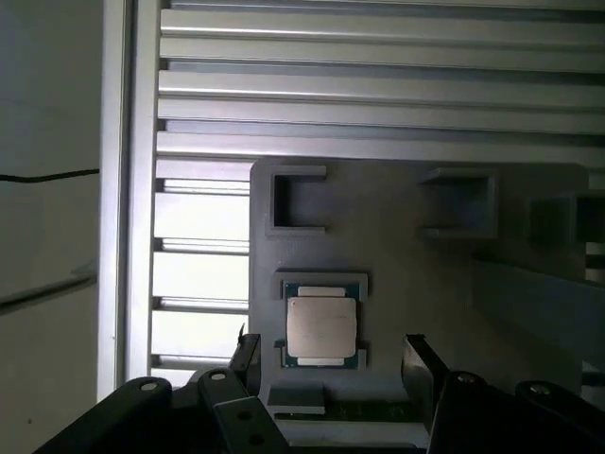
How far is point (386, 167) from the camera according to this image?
239 millimetres

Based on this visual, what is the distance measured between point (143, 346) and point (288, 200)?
0.460ft

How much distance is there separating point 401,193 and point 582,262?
0.127 meters

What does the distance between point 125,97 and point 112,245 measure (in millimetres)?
99

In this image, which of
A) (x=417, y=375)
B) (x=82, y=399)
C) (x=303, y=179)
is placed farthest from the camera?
(x=82, y=399)

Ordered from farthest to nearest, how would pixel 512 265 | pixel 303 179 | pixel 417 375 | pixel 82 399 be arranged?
pixel 82 399 > pixel 303 179 > pixel 512 265 > pixel 417 375

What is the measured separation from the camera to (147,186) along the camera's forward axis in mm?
248

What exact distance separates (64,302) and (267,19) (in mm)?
1147

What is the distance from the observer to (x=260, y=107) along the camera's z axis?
0.803ft

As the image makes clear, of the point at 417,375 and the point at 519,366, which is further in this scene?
the point at 519,366

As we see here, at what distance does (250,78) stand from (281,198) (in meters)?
0.084

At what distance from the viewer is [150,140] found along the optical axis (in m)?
0.247

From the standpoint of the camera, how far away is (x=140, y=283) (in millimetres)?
250

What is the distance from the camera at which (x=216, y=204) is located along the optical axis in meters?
0.248

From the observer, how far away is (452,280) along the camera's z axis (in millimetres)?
240

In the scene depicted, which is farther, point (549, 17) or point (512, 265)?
point (549, 17)

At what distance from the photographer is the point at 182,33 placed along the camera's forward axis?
9.65 inches

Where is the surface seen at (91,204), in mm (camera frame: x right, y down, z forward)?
(-618, -78, 1081)

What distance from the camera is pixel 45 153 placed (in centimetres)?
107.5

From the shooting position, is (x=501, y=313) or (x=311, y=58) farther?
(x=311, y=58)

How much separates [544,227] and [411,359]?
0.484 feet

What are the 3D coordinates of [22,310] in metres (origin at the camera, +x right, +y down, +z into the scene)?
(-0.836, 0.235, 1.098)

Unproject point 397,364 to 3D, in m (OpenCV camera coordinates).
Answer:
(0.061, 0.087, 0.243)
